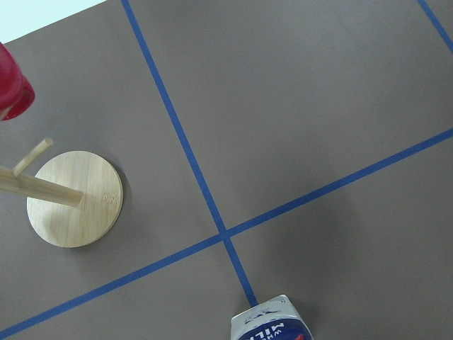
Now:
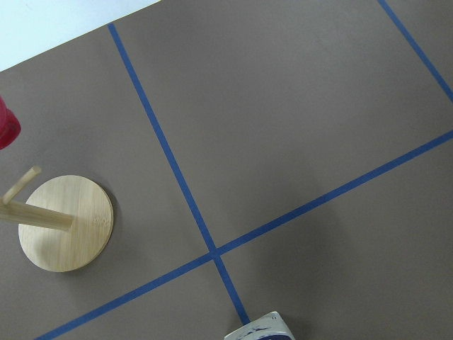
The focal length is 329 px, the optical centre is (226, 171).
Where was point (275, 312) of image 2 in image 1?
[284, 296]
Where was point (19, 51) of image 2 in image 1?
[28, 21]
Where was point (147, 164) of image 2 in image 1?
[158, 142]
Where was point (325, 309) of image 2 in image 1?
[334, 294]
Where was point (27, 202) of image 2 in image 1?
[36, 176]
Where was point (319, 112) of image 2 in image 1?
[337, 94]
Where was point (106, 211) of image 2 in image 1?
[116, 188]
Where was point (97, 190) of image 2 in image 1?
[107, 167]
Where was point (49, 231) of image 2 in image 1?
[58, 206]
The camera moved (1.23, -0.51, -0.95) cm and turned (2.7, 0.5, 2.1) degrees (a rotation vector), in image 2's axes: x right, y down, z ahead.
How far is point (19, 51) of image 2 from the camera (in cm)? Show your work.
Same point in image 1: (28, 21)
Lens distortion: small
With the camera's turn undone = (28, 21) rotated by (-2.7, -0.5, -2.1) degrees = (23, 46)
Shift in y = 46 - 51 = -5 px, too small to triangulate
Estimated depth ~ 52.5 cm
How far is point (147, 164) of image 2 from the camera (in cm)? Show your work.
Same point in image 1: (158, 142)
Lens distortion: small
With the camera's turn undone = (158, 142) rotated by (-2.7, -0.5, -2.1) degrees = (154, 160)
Shift in x = 154 - 147 = 7 px, too small to triangulate
Estimated depth ~ 46.6 cm
